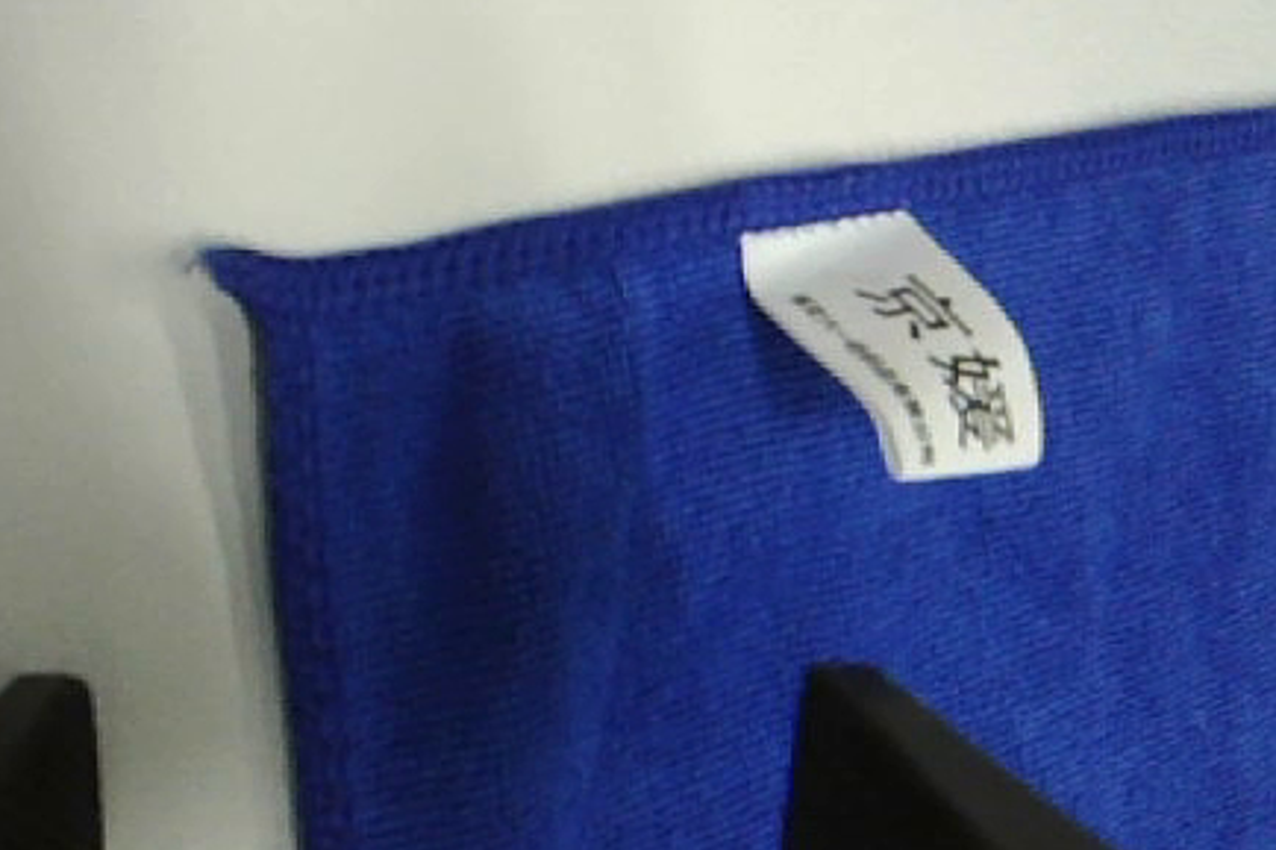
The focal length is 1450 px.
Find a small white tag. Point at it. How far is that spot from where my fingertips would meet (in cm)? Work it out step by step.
Where the fingertips would meet: at (434, 779), depth ≈ 12.1 cm
Small white tag: at (898, 345), depth ≈ 14.6 cm
Ahead = object depth - fingertip depth = 14.6 - 12.1 = 2.5 cm
Right of the fingertips ≈ 4.6 cm
Down from the fingertips ≈ -3.7 cm
Straight-line distance = sqrt(ahead^2 + right^2 + down^2) = sqrt(2.5^2 + 4.6^2 + (-3.7)^2) = 6.4 cm
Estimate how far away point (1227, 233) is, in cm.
19.0
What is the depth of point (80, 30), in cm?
12.3
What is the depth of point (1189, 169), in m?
0.19
